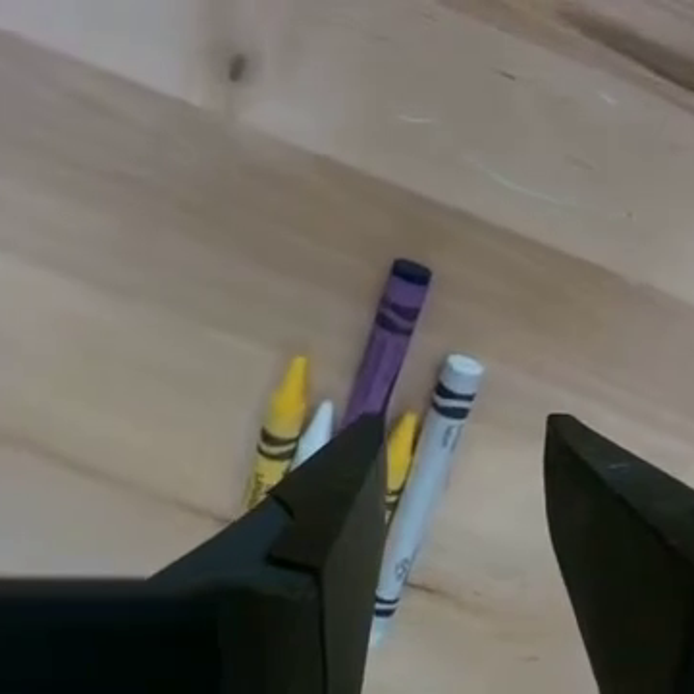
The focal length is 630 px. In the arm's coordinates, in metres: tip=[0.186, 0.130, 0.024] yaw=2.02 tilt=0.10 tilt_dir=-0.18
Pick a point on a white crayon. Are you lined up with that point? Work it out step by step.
White crayon: pixel (453, 394)
Going straight down, the gripper lands at: (476, 364)
Gap right in the image ≈ -0.004 m
Gap up in the image ≈ -0.007 m
Image right, in the arm's axes = (cos(yaw), sin(yaw)) = (cos(2.02), sin(2.02)) = (-0.434, 0.901)
Image up, in the arm's axes = (-sin(yaw), cos(yaw)) = (-0.901, -0.434)
Move = gap right × image right + gap up × image up = -0.004 × (-0.434, 0.901) + (-0.007) × (-0.901, -0.434) = (0.008, -0.001) m
Target = tip + move = (0.186, 0.130) + (0.008, -0.001) = (0.194, 0.129) m
Length of the move = √(0.008² + (-0.001)²) = 0.008 m
Lined up (within 0.02 m)? 0.008 < 0.02, so yes
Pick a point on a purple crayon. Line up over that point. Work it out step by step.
Purple crayon: pixel (403, 299)
Going straight down, the gripper lands at: (476, 364)
Gap right in the image ≈ -0.015 m
Gap up in the image ≈ 0.016 m
Image right, in the arm's axes = (cos(yaw), sin(yaw)) = (cos(2.02), sin(2.02)) = (-0.434, 0.901)
Image up, in the arm's axes = (-sin(yaw), cos(yaw)) = (-0.901, -0.434)
Move = gap right × image right + gap up × image up = -0.015 × (-0.434, 0.901) + 0.016 × (-0.901, -0.434) = (-0.008, -0.020) m
Target = tip + move = (0.186, 0.130) + (-0.008, -0.020) = (0.178, 0.110) m
Length of the move = √((-0.008)² + (-0.020)²) = 0.022 m
Lined up before the move (within 0.02 m)? 0.022 ≥ 0.02, so no
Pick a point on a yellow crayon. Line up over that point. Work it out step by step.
Yellow crayon: pixel (288, 411)
Going straight down, the gripper lands at: (476, 364)
Gap right in the image ≈ -0.041 m
Gap up in the image ≈ -0.010 m
Image right, in the arm's axes = (cos(yaw), sin(yaw)) = (cos(2.02), sin(2.02)) = (-0.434, 0.901)
Image up, in the arm's axes = (-sin(yaw), cos(yaw)) = (-0.901, -0.434)
Move = gap right × image right + gap up × image up = -0.041 × (-0.434, 0.901) + (-0.010) × (-0.901, -0.434) = (0.027, -0.033) m
Target = tip + move = (0.186, 0.130) + (0.027, -0.033) = (0.213, 0.097) m
Length of the move = √(0.027² + (-0.033)²) = 0.043 m
Lined up before the move (within 0.02 m)? 0.043 ≥ 0.02, so no
